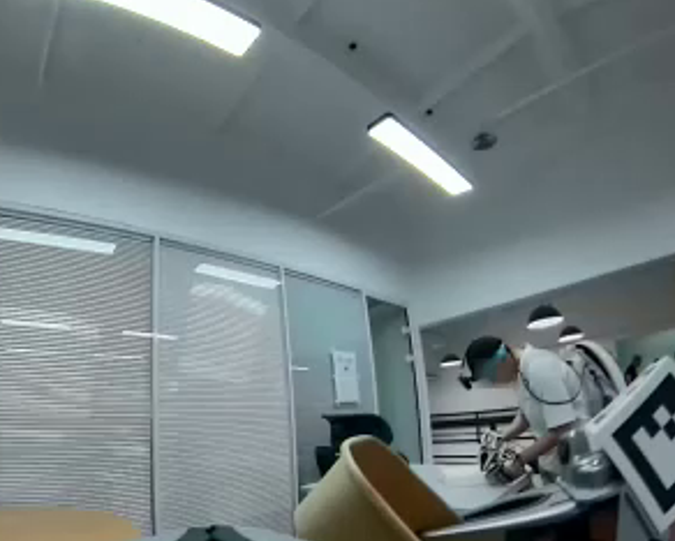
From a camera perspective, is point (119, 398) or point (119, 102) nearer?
point (119, 398)

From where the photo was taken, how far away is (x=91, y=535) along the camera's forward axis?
2.426 feet

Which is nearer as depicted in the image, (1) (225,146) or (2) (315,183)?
(1) (225,146)

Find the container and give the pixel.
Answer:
[394,507]

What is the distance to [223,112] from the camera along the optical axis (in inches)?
111.85

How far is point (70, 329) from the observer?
150.8 cm

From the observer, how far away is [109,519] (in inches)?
37.16

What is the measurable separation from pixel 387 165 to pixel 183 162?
212.7 centimetres

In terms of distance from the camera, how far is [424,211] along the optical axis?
4.758 metres

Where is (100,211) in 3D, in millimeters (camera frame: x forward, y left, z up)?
(1917, 1455, 453)

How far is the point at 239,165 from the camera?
3.023 m

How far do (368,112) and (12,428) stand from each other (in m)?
3.546

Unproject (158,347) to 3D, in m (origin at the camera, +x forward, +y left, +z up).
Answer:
(1.869, 1.064, -0.441)

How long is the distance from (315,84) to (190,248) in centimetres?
169.3

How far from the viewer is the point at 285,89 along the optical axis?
2.839m

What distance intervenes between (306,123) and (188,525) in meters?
3.321

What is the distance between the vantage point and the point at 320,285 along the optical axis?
324.2cm

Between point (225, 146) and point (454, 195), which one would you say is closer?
point (225, 146)
